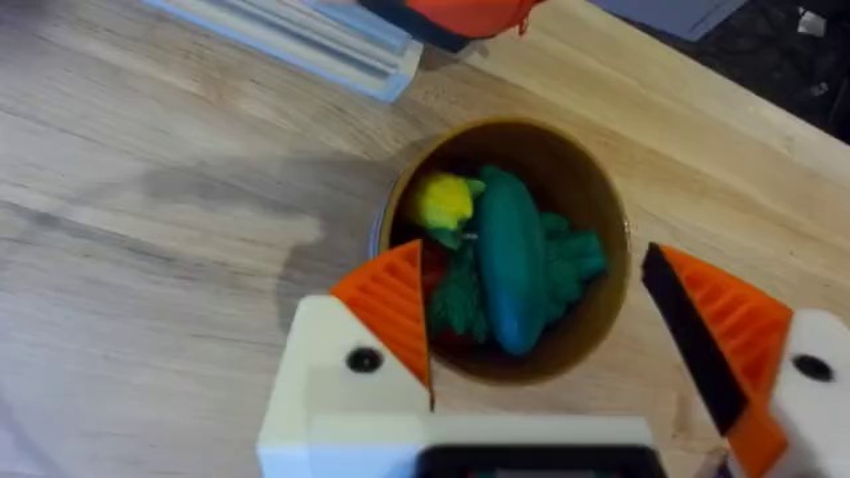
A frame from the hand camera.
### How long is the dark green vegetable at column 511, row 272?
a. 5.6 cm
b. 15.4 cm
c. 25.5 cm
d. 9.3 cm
d.

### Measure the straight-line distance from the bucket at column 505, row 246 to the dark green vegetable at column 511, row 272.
1.3 cm.

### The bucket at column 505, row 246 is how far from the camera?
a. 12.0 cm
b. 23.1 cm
b.

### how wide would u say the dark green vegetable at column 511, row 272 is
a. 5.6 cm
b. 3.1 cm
b.

